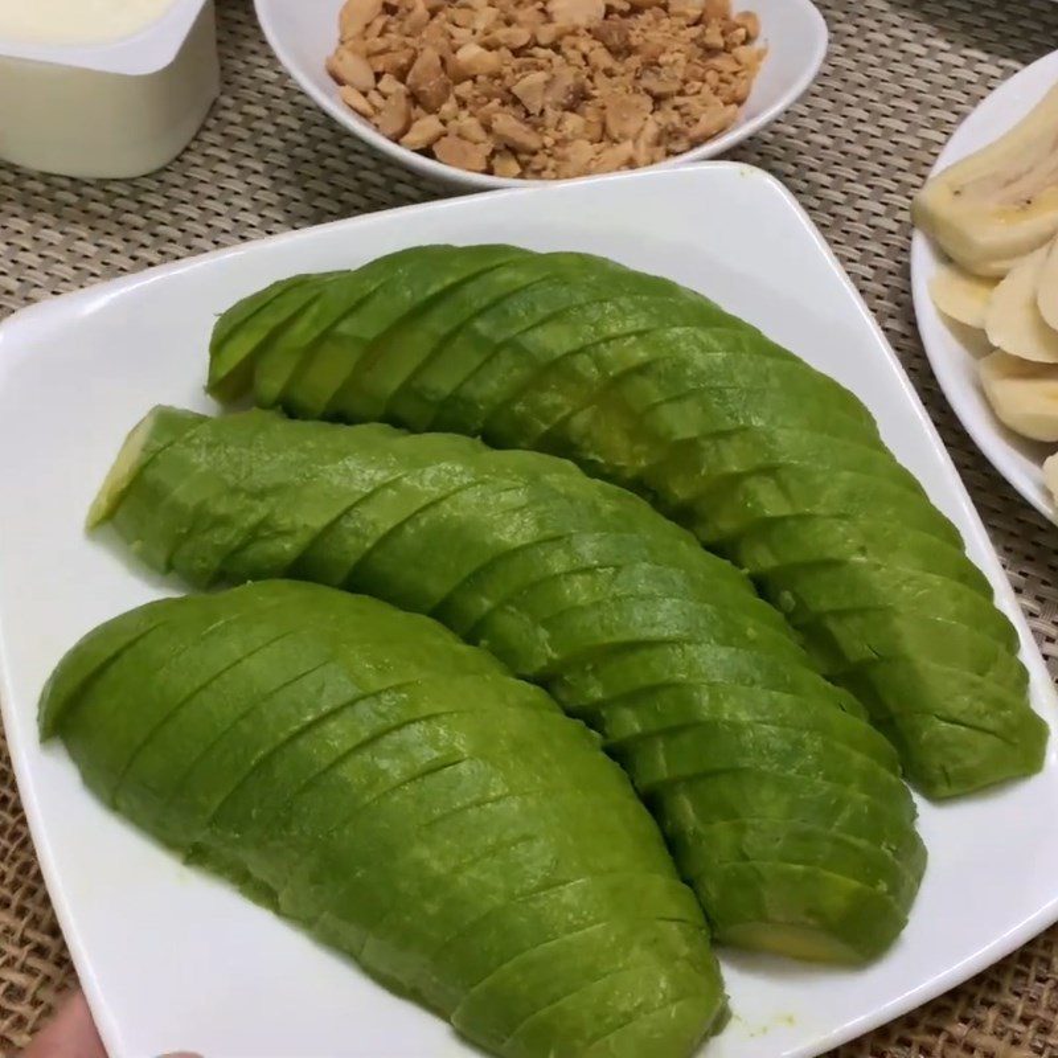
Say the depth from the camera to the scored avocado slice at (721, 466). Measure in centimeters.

38.5

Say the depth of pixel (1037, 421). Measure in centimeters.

41.9

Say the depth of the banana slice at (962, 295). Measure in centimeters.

44.6

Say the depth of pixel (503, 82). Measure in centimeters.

47.4

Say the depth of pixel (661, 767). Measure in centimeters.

36.2

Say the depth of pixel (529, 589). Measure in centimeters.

36.8

